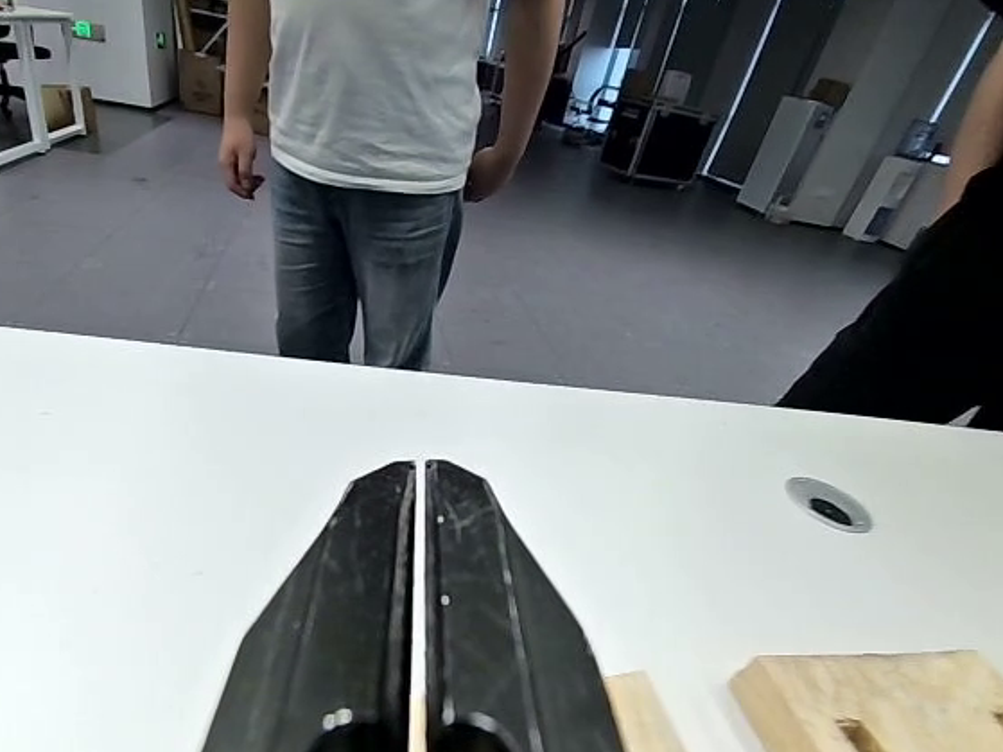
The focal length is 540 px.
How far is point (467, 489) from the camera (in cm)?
7.9
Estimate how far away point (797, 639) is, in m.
0.28
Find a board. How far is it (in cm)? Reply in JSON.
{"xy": [885, 743], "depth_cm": 21.2}
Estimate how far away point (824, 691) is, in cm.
22.6
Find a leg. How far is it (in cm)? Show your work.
Location: (311, 259)
Opposite edges: (274, 265), (346, 262)
Apparent span = sqrt((346 - 274)^2 + (265 - 262)^2) = 72 px
True span: about 12.6 cm
Depth = focal length * true span / apparent span = 540 * 12.6 / 72 = 94.5 cm
